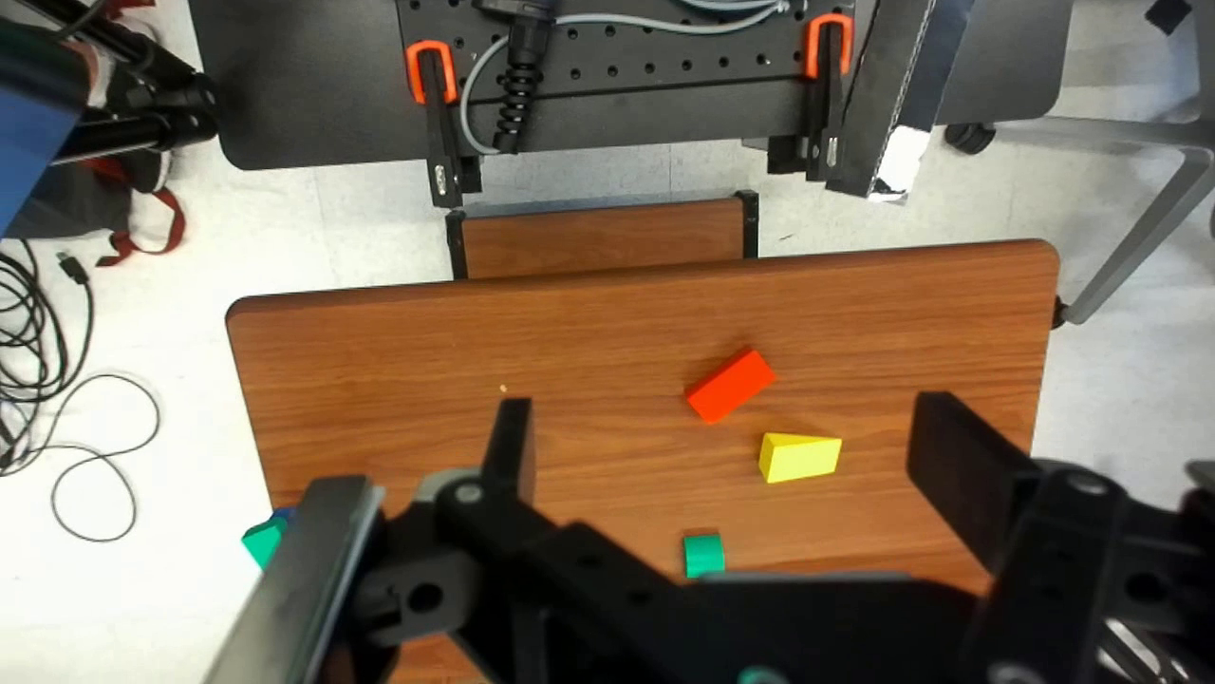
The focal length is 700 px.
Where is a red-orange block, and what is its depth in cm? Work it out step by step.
Position in the image: (744, 373)
Edge pixels: (695, 410), (764, 361)
Span in pixels = √((764 − 695)² + (410 − 361)²) = 85 px
True span ≈ 6.1 cm
Distance from the camera = focal length × true span ÷ span in pixels = 700 × 6.1 ÷ 85 = 50.2 cm
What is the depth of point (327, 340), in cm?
49.5
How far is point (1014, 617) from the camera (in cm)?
7.9
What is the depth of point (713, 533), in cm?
56.4
